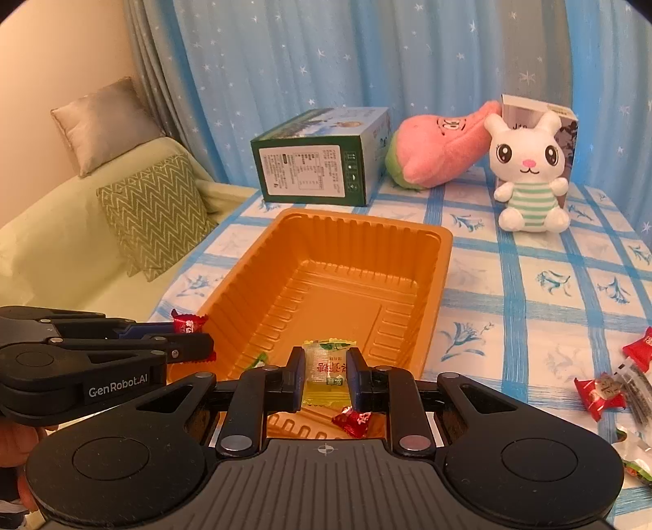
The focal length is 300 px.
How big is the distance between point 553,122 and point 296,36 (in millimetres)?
705

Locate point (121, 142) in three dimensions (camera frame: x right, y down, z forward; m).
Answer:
(-0.859, -0.595, 0.985)

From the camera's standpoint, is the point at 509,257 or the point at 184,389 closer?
the point at 184,389

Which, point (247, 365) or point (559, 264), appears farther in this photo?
point (559, 264)

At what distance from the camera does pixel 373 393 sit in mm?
91

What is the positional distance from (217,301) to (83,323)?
154mm

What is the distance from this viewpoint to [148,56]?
0.91 m

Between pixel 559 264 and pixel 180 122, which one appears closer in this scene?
pixel 559 264

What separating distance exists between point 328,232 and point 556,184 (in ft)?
1.13

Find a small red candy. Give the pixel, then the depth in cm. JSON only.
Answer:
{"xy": [353, 420], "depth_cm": 23.3}

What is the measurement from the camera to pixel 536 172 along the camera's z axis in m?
0.33

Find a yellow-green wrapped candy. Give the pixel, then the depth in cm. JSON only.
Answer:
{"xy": [326, 367], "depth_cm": 13.2}

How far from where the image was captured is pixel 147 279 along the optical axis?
1030 millimetres

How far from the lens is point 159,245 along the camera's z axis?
3.365 ft

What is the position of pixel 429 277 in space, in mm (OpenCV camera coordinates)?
(105, -5, 294)

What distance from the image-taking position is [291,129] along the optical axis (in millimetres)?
507

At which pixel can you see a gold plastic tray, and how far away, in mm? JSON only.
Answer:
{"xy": [432, 277], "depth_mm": 272}

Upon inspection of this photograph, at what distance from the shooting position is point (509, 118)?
367mm

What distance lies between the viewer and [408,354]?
238 mm

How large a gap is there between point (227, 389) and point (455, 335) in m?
0.27
